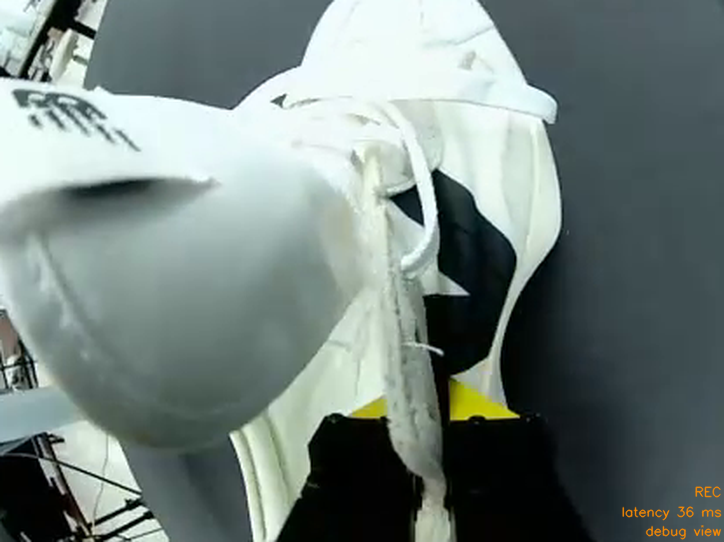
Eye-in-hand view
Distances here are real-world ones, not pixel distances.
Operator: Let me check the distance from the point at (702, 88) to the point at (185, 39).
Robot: 41.7 centimetres
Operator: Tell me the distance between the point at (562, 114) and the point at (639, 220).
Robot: 6.9 centimetres
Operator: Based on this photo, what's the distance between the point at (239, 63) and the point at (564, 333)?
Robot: 28.7 centimetres
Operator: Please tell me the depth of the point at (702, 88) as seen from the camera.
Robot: 12.0 centimetres
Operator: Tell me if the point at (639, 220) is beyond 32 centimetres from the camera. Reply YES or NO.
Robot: NO
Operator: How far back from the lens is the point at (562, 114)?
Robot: 15.7 centimetres
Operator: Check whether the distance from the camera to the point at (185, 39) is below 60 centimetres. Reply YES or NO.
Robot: YES
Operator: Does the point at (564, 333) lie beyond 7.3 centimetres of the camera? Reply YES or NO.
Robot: YES
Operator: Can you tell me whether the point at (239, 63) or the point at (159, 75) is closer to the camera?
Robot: the point at (239, 63)
